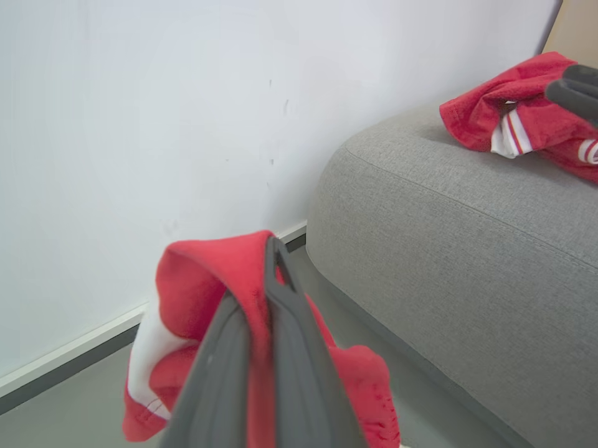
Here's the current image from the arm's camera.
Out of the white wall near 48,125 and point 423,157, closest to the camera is the white wall near 48,125.
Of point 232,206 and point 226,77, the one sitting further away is point 232,206.
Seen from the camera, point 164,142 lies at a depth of 379 mm.
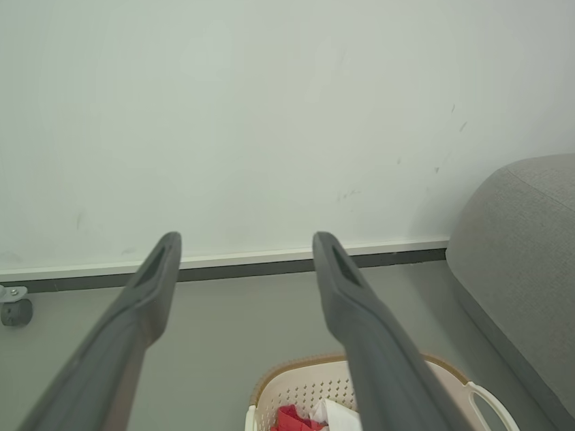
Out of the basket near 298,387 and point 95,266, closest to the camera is the basket near 298,387.
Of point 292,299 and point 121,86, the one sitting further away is point 292,299.
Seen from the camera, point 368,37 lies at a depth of 571 mm.
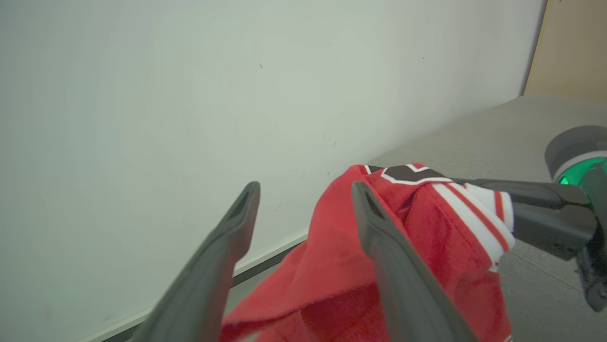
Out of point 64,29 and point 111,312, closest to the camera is point 64,29.
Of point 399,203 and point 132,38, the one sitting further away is point 132,38.
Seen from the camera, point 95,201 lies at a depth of 437 mm.
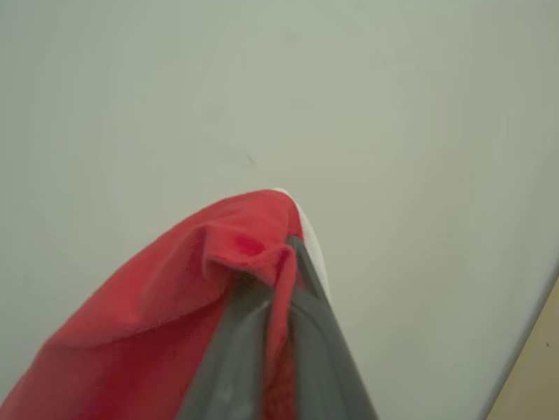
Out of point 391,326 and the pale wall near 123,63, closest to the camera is the pale wall near 123,63.
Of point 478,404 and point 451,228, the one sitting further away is point 478,404.
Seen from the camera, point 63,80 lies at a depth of 397 mm.
